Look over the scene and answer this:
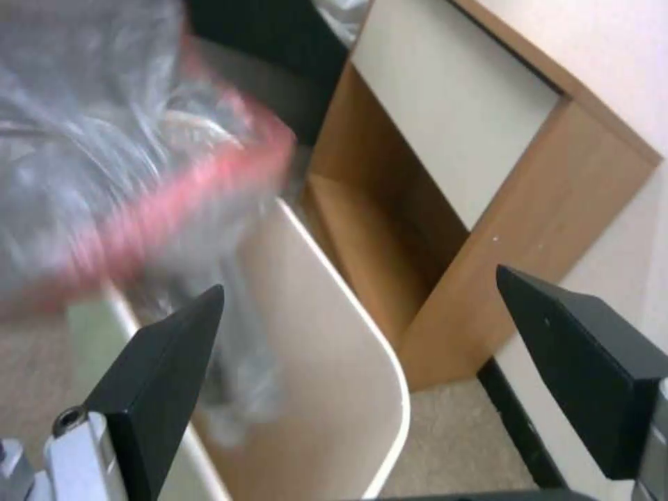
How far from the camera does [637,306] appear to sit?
0.542m

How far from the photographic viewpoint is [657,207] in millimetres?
527

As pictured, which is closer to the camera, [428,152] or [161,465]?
[161,465]

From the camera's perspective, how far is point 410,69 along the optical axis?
1.700ft

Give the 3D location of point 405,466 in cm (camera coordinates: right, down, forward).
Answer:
(11.6, 25.7, 54.0)

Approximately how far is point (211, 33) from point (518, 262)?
0.595 meters

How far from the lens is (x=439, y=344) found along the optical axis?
0.563 meters

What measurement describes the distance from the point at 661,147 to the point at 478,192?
1.171 feet

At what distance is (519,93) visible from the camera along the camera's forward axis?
38.1cm

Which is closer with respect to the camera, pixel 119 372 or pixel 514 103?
pixel 119 372

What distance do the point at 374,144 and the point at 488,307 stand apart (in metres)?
0.385

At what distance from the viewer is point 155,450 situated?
0.261 ft

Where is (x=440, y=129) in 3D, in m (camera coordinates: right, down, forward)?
(0.150, -0.132, 0.472)

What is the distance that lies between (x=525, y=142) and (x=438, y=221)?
0.475 m

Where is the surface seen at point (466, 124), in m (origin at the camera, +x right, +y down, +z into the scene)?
(0.174, -0.127, 0.437)

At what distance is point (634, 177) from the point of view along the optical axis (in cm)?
51.0

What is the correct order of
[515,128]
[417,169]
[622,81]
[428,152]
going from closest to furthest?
1. [515,128]
2. [428,152]
3. [622,81]
4. [417,169]

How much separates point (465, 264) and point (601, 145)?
0.649ft

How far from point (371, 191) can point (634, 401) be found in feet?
2.670

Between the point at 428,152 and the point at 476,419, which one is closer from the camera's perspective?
the point at 428,152

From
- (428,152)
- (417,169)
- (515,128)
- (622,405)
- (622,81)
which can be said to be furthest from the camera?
(417,169)

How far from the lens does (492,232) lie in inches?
16.70

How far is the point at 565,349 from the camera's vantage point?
0.299 feet
